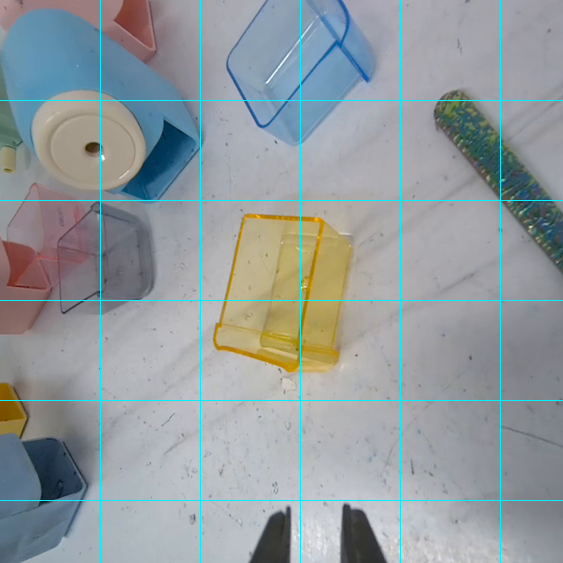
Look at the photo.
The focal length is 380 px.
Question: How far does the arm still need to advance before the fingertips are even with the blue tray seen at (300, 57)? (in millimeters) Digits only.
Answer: 176

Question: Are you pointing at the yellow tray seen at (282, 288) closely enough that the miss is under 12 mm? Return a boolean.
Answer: false

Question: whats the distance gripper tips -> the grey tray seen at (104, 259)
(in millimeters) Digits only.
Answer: 198

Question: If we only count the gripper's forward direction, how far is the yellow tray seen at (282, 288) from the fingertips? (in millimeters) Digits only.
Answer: 118

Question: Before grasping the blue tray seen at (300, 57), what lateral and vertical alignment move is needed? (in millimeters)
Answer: left 10 / up 114

